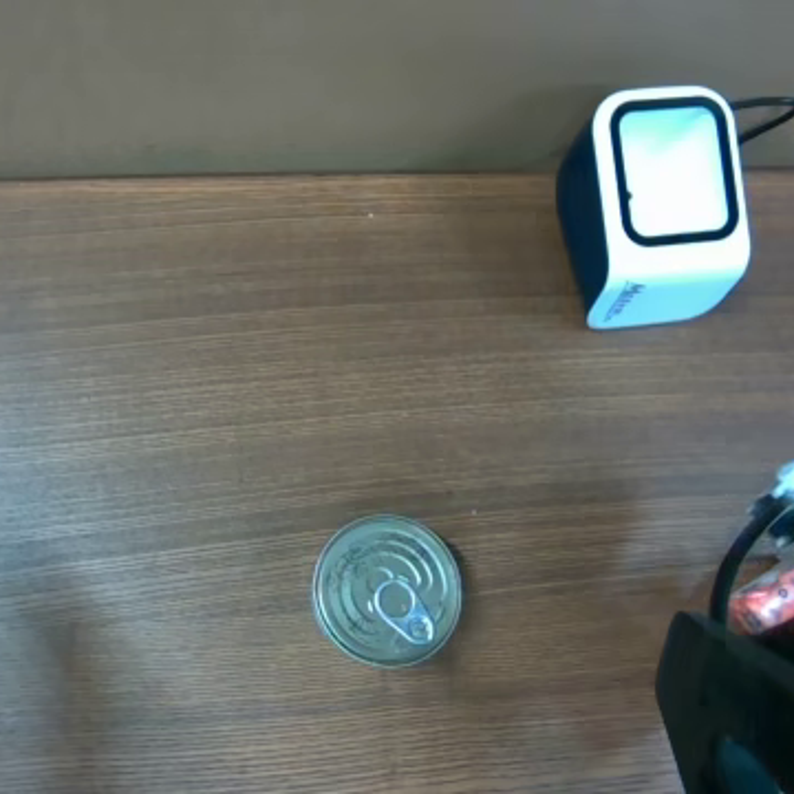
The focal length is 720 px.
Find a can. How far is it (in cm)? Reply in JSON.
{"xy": [387, 594], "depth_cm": 36.0}
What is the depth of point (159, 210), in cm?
46.6
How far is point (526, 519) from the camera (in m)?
0.409
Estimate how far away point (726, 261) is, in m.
0.406
